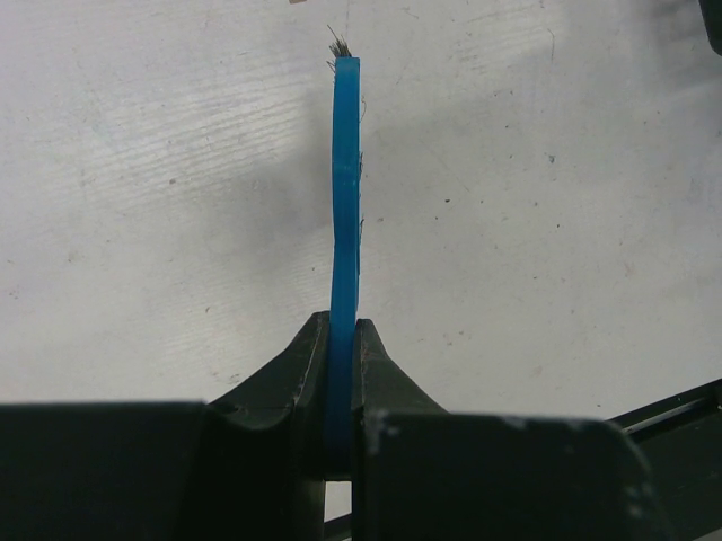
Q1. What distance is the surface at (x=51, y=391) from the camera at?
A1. about 0.272 m

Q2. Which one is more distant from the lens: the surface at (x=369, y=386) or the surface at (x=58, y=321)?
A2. the surface at (x=58, y=321)

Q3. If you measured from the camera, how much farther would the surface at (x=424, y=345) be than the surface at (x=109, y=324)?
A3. about 0.045 m

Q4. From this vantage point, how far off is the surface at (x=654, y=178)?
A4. about 0.313 m

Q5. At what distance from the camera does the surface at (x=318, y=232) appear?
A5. about 0.278 m

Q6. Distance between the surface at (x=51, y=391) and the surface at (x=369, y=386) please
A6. about 0.270 m

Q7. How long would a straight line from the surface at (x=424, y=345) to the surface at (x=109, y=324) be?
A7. about 0.204 m

